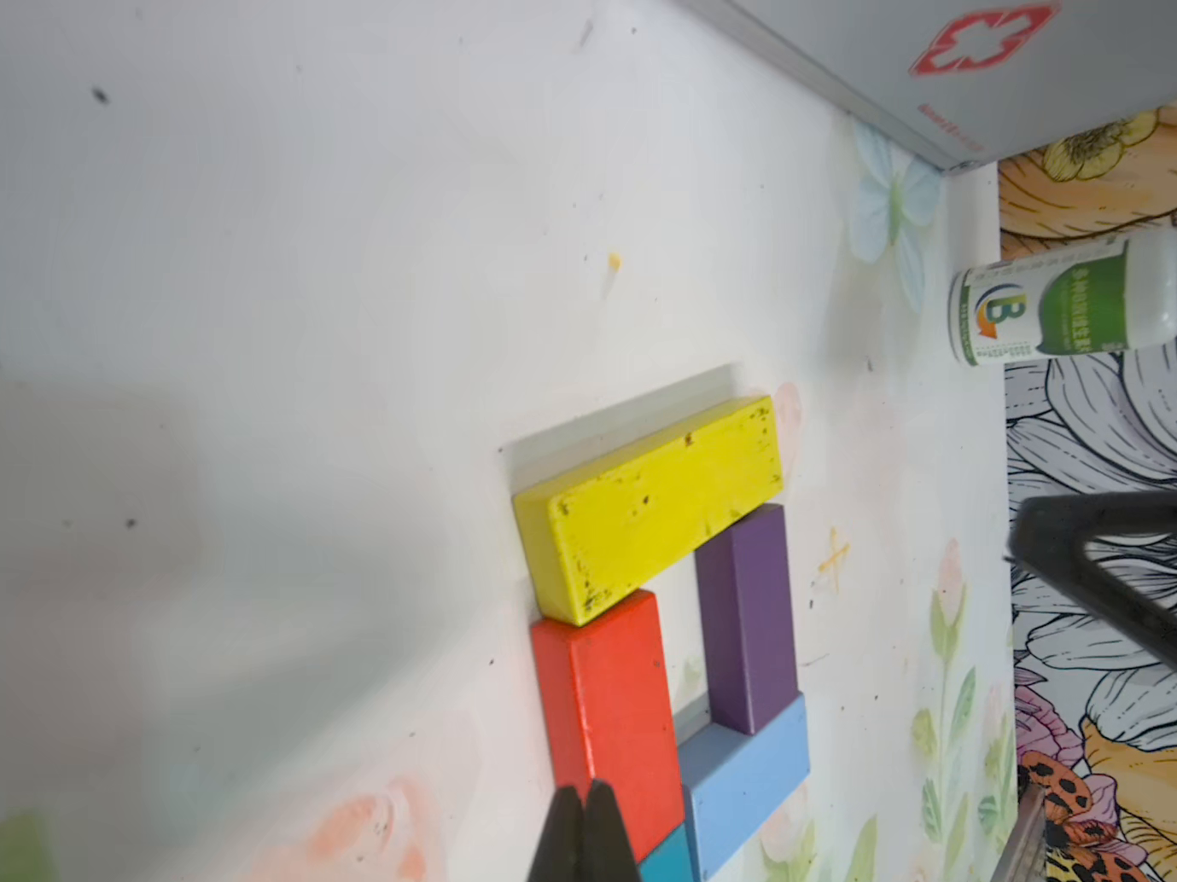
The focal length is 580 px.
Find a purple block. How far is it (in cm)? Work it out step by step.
Position in the image: (746, 599)
Edges: (738, 521), (757, 731)
Span in the image = √((757 - 738)² + (731 - 521)²) = 211 px
Physical span ≈ 6.1 cm
Distance = focal length × physical span / span in the image = 580 × 6.1 / 211 = 16.8 cm
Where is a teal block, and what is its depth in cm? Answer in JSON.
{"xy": [667, 868], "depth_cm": 14.7}
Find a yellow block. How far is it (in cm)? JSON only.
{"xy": [620, 517], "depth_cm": 13.3}
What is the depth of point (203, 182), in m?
0.09
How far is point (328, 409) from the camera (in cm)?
10.5
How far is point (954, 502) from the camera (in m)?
0.33
